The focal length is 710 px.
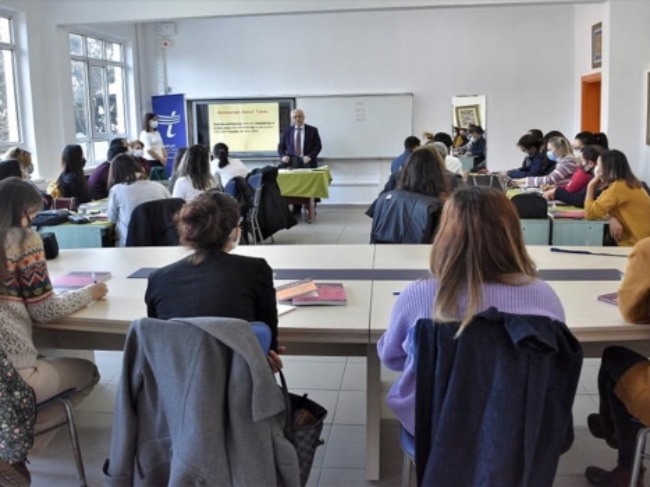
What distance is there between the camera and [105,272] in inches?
121

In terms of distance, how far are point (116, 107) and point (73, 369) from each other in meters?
8.44

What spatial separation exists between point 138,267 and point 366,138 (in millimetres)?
7488

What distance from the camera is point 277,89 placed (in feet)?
34.3

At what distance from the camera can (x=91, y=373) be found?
8.28 ft

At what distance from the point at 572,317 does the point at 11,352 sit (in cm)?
180

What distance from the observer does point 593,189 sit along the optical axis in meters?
4.72

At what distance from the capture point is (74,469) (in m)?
2.78

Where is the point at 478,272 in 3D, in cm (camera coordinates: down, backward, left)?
(7, -182, -39)

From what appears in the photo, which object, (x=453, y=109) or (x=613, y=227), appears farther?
(x=453, y=109)

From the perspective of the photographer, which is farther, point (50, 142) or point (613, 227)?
point (50, 142)

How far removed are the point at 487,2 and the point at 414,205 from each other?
13.6ft

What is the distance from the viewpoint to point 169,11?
7.79 meters

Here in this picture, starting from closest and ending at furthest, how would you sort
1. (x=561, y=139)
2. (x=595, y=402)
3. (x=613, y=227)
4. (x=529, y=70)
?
(x=595, y=402) < (x=613, y=227) < (x=561, y=139) < (x=529, y=70)

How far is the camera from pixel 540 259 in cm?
321

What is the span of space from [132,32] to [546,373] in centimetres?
995

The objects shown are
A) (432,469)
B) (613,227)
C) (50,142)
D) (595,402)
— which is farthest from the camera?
(50,142)

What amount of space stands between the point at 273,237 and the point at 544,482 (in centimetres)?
652

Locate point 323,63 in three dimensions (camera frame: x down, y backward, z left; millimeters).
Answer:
(-2616, -10286, 22)

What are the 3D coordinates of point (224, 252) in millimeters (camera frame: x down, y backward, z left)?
(28, -2163, 308)

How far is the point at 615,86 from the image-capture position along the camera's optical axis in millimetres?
7299

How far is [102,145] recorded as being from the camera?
32.1ft

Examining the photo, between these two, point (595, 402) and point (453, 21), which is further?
point (453, 21)
